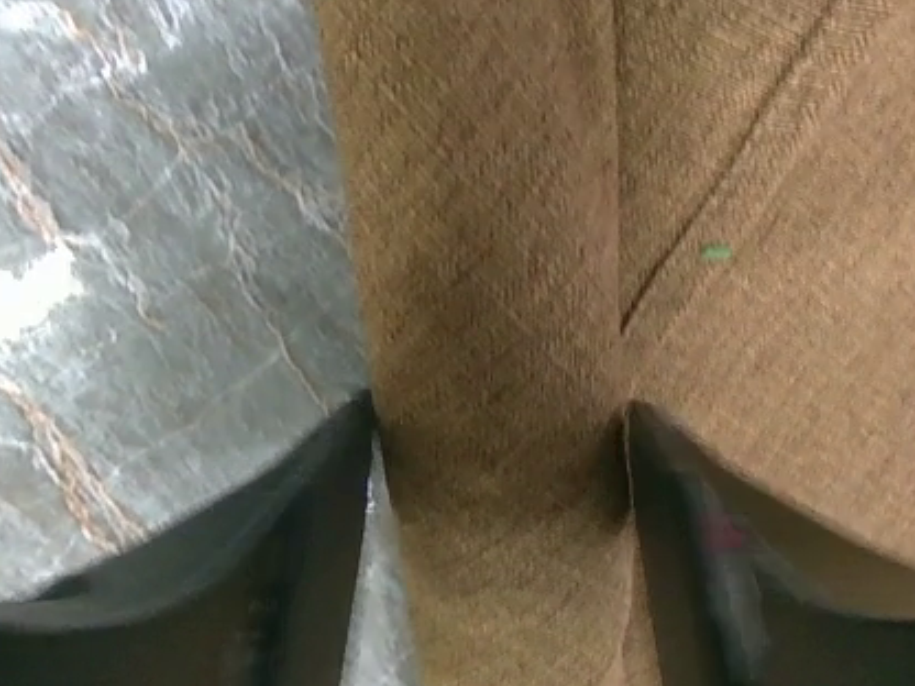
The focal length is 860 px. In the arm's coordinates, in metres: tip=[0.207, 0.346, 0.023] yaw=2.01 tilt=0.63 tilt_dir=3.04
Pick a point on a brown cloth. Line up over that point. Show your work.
Brown cloth: at (788, 124)
Going straight down, the gripper lands at: (497, 423)
Error right in the picture ~ 0.062 m
Error up in the picture ~ 0.047 m
Picture right, in the arm's axes = (cos(yaw), sin(yaw)) = (cos(2.01), sin(2.01)) = (-0.425, 0.905)
Picture up, in the arm's axes = (-sin(yaw), cos(yaw)) = (-0.905, -0.425)
Move = error right * picture right + error up * picture up = 0.062 * (-0.425, 0.905) + 0.047 * (-0.905, -0.425) = (-0.069, 0.036) m
Goal = tip + move = (0.207, 0.346) + (-0.069, 0.036) = (0.138, 0.382) m
Distance to move = sqrt((-0.069)**2 + 0.036**2) = 0.078 m
Lined up already (within 0.02 m)? 0.078 >= 0.02, so no
